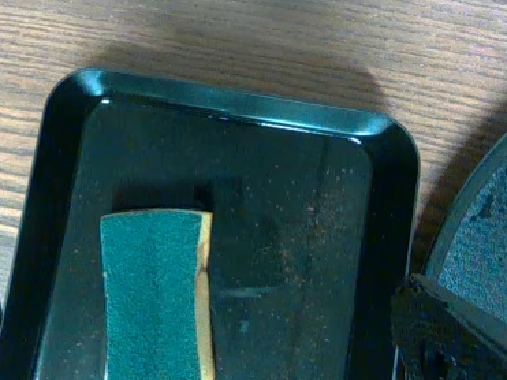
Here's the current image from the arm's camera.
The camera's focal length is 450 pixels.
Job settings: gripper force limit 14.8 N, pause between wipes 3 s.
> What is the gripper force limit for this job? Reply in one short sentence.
The gripper force limit is 14.8 N.
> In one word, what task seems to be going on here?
Cleaning
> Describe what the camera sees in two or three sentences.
A dark rectangular tray with raised edges sits on a wooden surface, and a sponge with a green top and a pale yellowish side lies in it. At the right edge, part of a dark round item with a speckled bluish surface is visible. A dark, unclear shape fills the lower right corner.
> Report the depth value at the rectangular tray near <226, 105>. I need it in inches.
~9.8 inches.
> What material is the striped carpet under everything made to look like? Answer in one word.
Wood; it isn't carpet.
